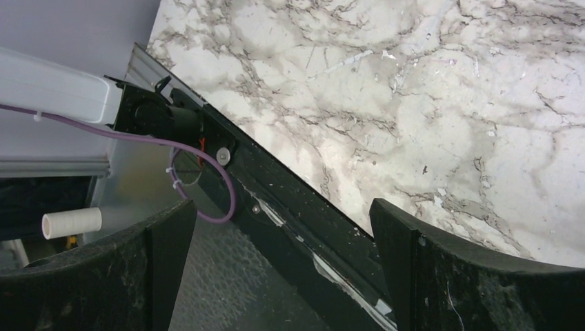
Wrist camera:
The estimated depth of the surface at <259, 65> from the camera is 43 cm.
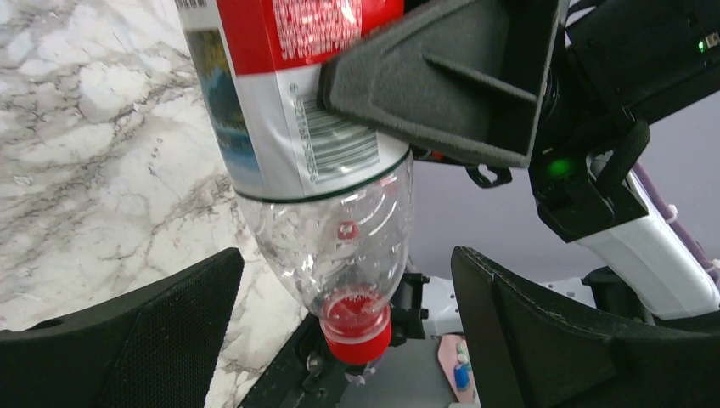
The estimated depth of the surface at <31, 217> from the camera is 27 cm.
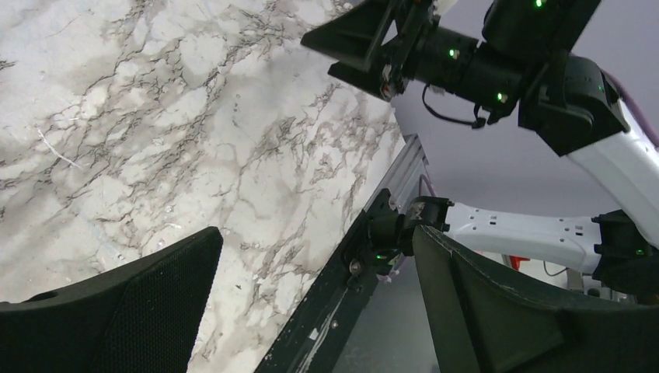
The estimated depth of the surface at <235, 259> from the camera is 39 cm.
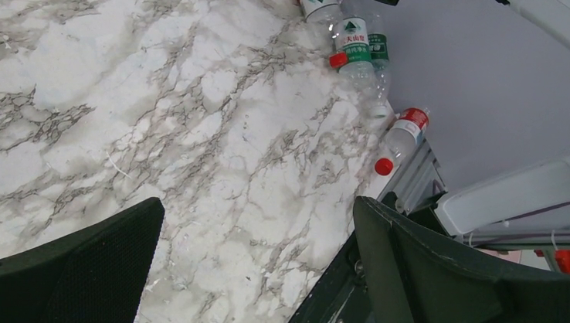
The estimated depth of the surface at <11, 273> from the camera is 6 cm.
